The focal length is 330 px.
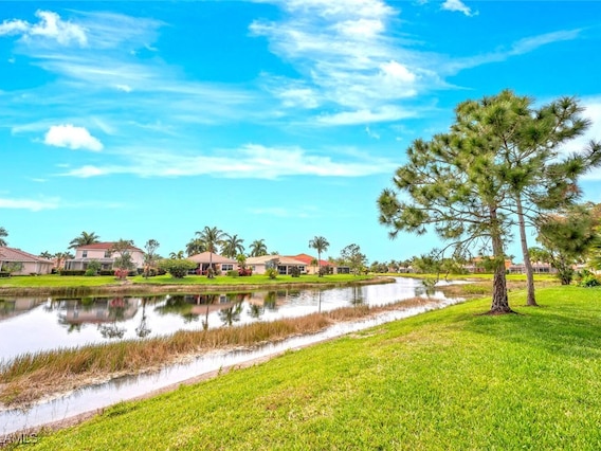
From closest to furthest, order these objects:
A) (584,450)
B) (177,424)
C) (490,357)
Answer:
(584,450)
(177,424)
(490,357)

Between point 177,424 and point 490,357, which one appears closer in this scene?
point 177,424

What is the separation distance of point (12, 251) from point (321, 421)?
231ft

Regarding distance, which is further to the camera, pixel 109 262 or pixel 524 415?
pixel 109 262

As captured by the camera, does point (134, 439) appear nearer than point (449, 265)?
Yes

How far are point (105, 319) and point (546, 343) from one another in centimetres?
2502

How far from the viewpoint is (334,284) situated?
5578cm

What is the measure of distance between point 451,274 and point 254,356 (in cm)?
826

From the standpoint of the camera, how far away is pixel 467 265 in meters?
11.8

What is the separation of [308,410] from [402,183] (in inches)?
377

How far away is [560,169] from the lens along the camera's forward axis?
964cm

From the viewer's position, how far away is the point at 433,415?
15.9 ft

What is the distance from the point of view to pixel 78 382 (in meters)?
10.5

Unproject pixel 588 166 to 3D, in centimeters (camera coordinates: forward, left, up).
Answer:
(976, -867, 176)

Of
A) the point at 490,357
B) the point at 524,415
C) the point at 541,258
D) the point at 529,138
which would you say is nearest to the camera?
the point at 524,415

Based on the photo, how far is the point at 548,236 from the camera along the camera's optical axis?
10.4 meters

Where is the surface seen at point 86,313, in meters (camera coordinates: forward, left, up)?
(24.80, 16.11, -6.67)

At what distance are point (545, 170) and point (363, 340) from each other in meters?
7.92

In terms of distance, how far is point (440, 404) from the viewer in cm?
513

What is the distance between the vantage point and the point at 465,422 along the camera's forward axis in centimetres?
459

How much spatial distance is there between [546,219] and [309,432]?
10.3 metres

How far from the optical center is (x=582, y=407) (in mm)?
4765

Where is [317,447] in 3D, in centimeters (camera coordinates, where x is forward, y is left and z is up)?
(439, -24, -298)
